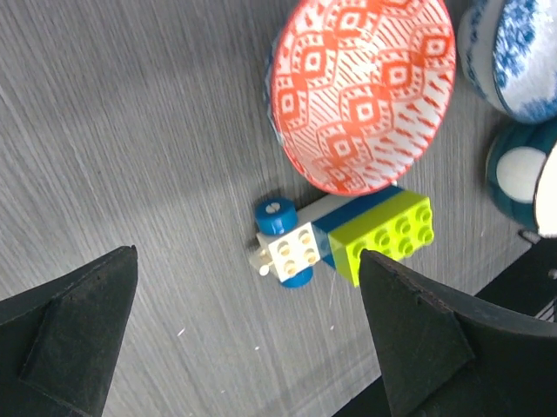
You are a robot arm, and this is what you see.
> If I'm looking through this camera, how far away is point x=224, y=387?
11.8 inches
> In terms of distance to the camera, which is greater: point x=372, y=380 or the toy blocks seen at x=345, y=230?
point x=372, y=380
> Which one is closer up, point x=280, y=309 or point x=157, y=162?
point x=157, y=162
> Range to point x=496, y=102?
10.1 inches
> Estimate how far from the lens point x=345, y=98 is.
9.7 inches
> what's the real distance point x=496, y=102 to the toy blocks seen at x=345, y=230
5.4 inches
